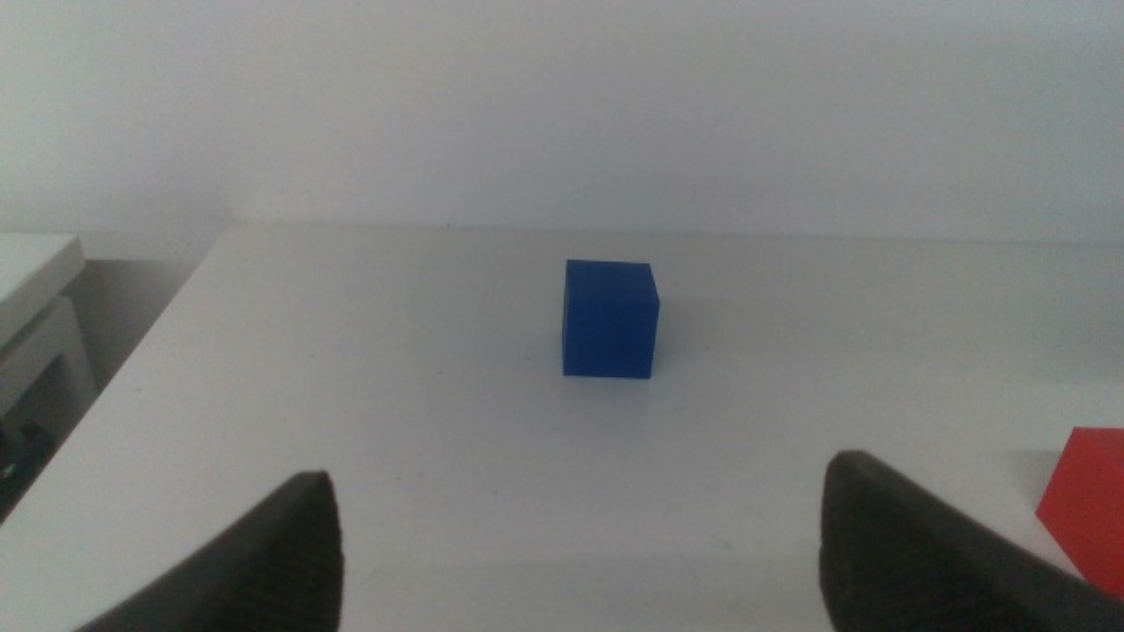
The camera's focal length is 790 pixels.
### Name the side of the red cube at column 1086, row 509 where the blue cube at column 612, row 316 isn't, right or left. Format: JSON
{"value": "right"}

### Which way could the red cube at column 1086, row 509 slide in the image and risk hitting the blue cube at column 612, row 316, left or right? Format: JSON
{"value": "left"}

